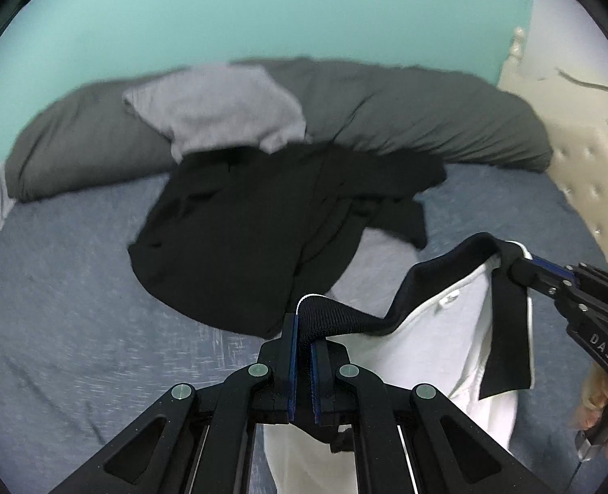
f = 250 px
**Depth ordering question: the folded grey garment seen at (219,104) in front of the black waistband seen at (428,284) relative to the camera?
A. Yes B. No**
B

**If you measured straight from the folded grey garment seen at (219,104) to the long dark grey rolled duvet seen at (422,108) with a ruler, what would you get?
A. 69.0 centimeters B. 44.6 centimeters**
B

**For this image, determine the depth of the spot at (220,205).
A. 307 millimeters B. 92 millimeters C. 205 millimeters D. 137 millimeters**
A

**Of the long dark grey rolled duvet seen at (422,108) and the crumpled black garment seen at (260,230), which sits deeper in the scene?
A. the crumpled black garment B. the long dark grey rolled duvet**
B

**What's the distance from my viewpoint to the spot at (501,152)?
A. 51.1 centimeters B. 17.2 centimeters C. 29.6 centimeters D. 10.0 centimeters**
A

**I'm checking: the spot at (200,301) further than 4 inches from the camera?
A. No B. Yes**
B

